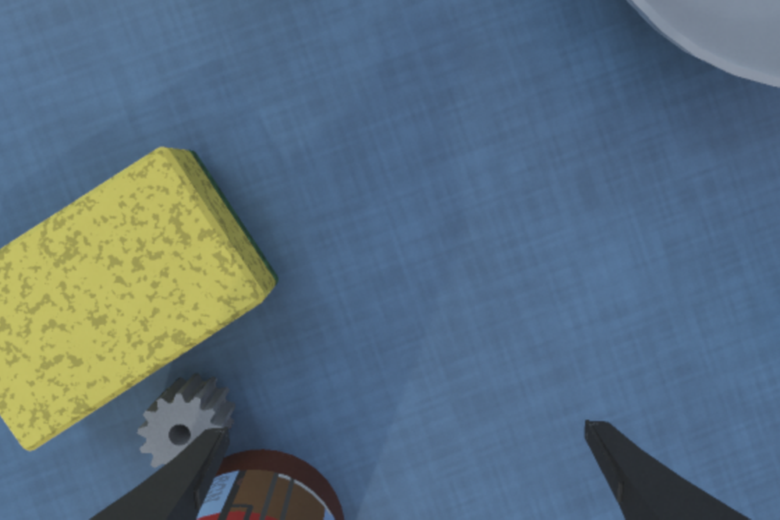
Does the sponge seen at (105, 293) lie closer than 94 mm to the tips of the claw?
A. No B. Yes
A.
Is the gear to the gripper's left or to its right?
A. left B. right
A.
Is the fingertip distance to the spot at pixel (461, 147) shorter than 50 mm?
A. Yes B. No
B.
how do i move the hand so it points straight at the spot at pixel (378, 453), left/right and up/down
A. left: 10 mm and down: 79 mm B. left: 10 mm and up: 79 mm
A.
